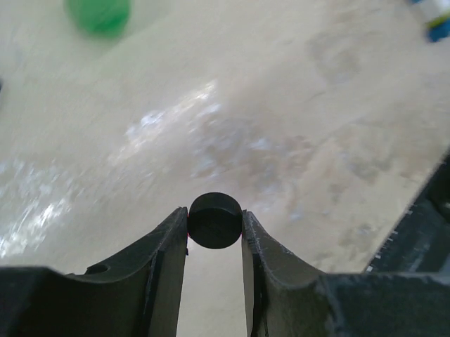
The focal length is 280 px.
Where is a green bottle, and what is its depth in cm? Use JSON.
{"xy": [105, 17], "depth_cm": 24.8}
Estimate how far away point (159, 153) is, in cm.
29.7
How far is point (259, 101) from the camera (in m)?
0.341
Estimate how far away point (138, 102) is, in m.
0.291
